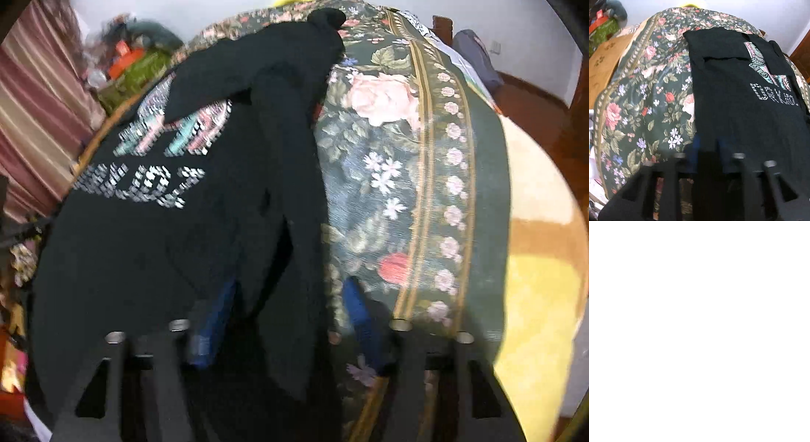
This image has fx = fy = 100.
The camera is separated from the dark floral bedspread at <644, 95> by twenty centimetres.
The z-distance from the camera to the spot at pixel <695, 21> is forty centimetres.
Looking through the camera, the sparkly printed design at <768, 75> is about twenty centimetres away.
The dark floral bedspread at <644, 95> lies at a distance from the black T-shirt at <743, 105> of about nineteen centimetres.
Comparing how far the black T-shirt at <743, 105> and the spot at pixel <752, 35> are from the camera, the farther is the spot at pixel <752, 35>.
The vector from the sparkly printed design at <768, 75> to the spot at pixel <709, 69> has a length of fifteen centimetres.
